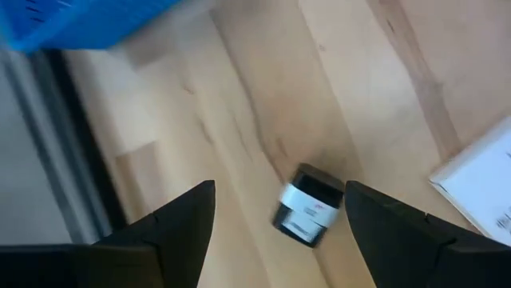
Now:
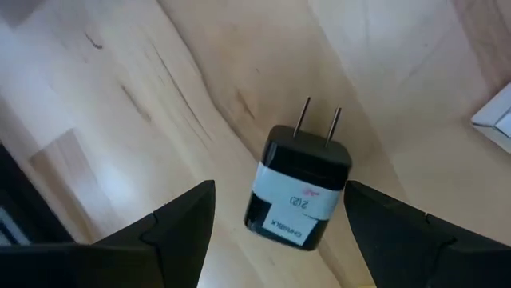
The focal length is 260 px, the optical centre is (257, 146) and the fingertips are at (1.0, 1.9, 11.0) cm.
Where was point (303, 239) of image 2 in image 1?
[309, 238]
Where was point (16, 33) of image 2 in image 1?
[136, 74]
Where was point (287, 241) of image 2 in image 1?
[299, 237]
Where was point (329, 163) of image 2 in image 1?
[333, 191]
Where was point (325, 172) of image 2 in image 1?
[330, 194]
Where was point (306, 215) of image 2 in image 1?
[314, 221]
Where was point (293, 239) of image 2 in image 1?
[303, 237]
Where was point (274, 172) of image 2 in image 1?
[298, 190]
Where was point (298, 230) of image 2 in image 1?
[307, 230]
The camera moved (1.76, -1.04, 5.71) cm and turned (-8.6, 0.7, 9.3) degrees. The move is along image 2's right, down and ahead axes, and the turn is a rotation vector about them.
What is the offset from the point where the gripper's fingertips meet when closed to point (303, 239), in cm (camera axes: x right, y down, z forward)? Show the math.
Same point in image 1: (309, 238)
Lens distortion: small
With the camera's turn undone = (309, 238) rotated by (8.6, -0.7, -9.3) degrees = (314, 187)
Shift in y = 187 - 239 = -52 px
Pixels from centre = 187 - 146 = 41 px
Depth = (focal length * move down - pixels from centre * move ahead) / shift = (260 * (-1.04) - 41 * 5.71) / (-52) = (-270.4 - 234.11) / (-52) = -504.51 / (-52) = 9.7 cm
Right of the camera = (x - centre x) * depth / focal length = (303 - 257) * 9.7 / 260 = 1.7 cm
Down from the camera = (y - centre y) * depth / focal length = (239 - 146) * 9.7 / 260 = 3.5 cm
From the fingertips = (right, down, depth) - fingertips = (1.7, 3.5, 9.7) - (1.0, 1.9, 11.0) = (0.7, 1.6, -1.3) cm
Would the fingertips close on that exact spot? maybe
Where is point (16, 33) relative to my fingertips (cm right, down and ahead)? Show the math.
Same point in image 1: (136, 74)
Lens distortion: small
With the camera's turn undone = (136, 74) rotated by (8.6, -0.7, -9.3) degrees = (112, 52)
Shift in x = 112 - 16 = 96 px
Pixels from centre = 112 - 257 = -145 px
Depth = (focal length * move right - pixels from centre * move ahead) / shift = (260 * 1.76 - (-145) * 5.71) / 96 = (457.6 - (-827.95)) / 96 = 1285.55 / 96 = 13.4 cm
Right of the camera ~ -12.6 cm
Down from the camera ~ -5.9 cm
From the fingertips = (right, down, depth) - fingertips = (-12.6, -5.9, 13.4) - (1.0, 1.9, 11.0) = (-13.6, -7.8, 2.4) cm
Would the fingertips close on that exact spot? no
